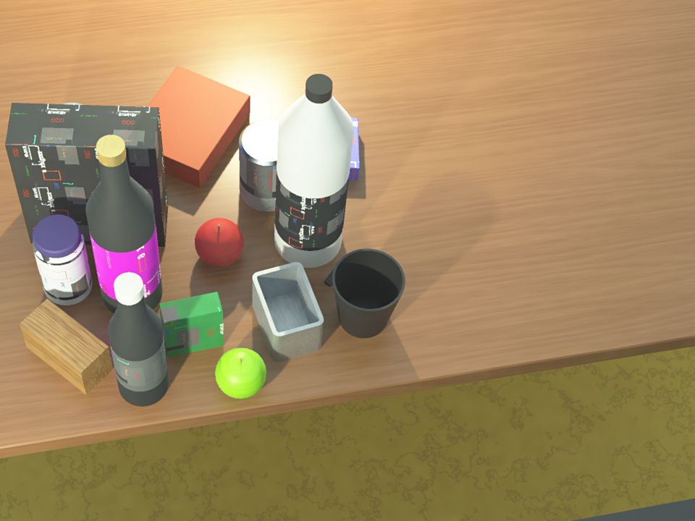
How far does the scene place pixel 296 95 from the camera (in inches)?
70.63

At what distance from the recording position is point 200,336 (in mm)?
1538

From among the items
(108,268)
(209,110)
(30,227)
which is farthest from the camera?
(209,110)

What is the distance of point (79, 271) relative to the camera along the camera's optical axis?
1.536 metres

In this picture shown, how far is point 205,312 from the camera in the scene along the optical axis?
1.498 metres

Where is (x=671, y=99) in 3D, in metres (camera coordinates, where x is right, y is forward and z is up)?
(0.466, 1.836, 0.232)

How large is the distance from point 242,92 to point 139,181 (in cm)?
27.6

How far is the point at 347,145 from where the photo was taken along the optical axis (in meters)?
1.458

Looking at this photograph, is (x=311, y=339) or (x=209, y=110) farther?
(x=209, y=110)

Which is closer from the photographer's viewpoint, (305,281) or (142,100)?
(305,281)

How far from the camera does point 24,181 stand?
1.520m

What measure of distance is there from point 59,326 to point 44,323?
1.8 centimetres

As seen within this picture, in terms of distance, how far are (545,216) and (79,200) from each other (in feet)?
2.007

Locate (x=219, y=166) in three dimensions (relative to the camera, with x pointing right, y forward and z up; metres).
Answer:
(-0.172, 1.720, 0.127)

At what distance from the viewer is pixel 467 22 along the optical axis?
1890 mm

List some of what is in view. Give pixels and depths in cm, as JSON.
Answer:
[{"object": "box", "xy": [192, 324], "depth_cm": 150.8}, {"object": "bin", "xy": [287, 312], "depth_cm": 160.2}]

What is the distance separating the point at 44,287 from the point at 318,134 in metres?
0.407

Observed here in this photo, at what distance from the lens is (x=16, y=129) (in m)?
1.472
